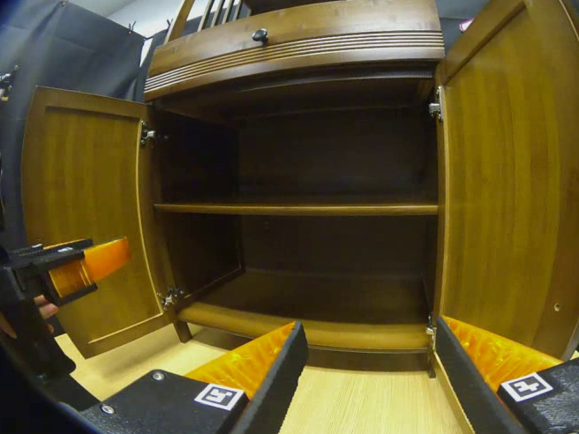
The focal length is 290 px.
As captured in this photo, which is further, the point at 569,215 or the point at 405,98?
the point at 405,98

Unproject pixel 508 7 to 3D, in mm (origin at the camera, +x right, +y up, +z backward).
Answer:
(133, 158, -90)

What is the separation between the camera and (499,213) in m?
0.175

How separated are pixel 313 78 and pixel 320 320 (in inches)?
20.79

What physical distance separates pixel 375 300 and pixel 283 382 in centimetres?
57.9

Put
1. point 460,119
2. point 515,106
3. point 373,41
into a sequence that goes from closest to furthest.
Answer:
point 515,106 → point 460,119 → point 373,41

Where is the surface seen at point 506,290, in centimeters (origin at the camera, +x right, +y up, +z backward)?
(15.5, -6.9, -15.8)

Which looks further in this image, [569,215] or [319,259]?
[319,259]

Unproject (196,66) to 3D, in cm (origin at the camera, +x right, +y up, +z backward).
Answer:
(-19.7, 31.0, -44.7)

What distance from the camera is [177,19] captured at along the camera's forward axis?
508 millimetres

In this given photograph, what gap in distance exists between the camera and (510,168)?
15.0 cm

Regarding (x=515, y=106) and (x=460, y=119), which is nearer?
(x=515, y=106)

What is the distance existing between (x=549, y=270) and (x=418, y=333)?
41.5 centimetres

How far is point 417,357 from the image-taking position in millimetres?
487

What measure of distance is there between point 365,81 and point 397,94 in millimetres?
122

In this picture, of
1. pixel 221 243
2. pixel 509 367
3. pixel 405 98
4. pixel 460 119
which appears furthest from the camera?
pixel 221 243

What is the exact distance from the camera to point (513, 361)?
0.244 feet

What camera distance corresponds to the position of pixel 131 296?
0.504 meters

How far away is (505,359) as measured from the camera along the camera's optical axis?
0.257 feet

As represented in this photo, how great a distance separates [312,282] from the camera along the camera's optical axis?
81.0 cm

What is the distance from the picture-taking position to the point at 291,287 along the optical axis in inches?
31.01

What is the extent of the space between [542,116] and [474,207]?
0.146 m

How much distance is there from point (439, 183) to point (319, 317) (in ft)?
1.342
